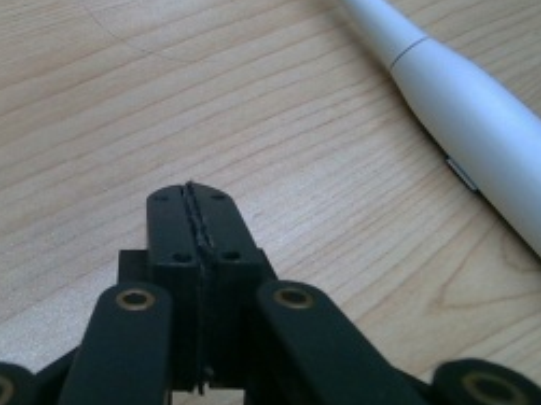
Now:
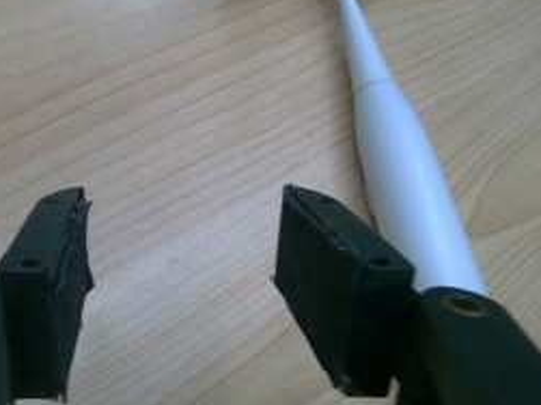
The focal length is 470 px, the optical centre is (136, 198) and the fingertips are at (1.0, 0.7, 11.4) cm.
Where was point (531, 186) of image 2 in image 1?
out of view
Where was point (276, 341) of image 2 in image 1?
[378, 307]
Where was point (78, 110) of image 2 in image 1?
[149, 55]
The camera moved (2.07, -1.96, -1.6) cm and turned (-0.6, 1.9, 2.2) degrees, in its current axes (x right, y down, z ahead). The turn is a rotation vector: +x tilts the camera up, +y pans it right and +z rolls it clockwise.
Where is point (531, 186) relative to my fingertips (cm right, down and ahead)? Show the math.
In image 1: out of view, so can't triangulate
Depth: about 18.5 cm
Right of the camera: about 15.8 cm
Down from the camera: about -0.5 cm
From the fingertips = (right, down, depth) - fingertips = (15.8, -0.5, 18.5) - (1.0, 0.7, 11.4) = (14.8, -1.2, 7.1) cm
Between the fingers? no
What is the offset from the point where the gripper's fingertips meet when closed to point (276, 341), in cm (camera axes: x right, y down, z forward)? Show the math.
In image 1: (378, 307)
Lens distortion: small
Without the rotation = (378, 307) rotated by (0.6, -1.9, -2.2) degrees = (362, 291)
Parallax in x = 362 - 276 = 86 px
Pixels from centre = 362 - 136 = 226 px
Depth = (focal length * move right - pixels from centre * move ahead) / parallax = (470 * 2.07 - 226 * (-1.6)) / 86 = (972.9 - (-361.6)) / 86 = 1334.5 / 86 = 15.5 cm
Right of the camera = (x - centre x) * depth / focal length = (276 - 136) * 15.5 / 470 = 4.6 cm
Down from the camera = (y - centre y) * depth / focal length = (341 - 198) * 15.5 / 470 = 4.7 cm
From the fingertips = (right, down, depth) - fingertips = (4.6, 4.7, 15.5) - (1.0, 0.7, 11.4) = (3.6, 4.0, 4.1) cm
Between the fingers? no
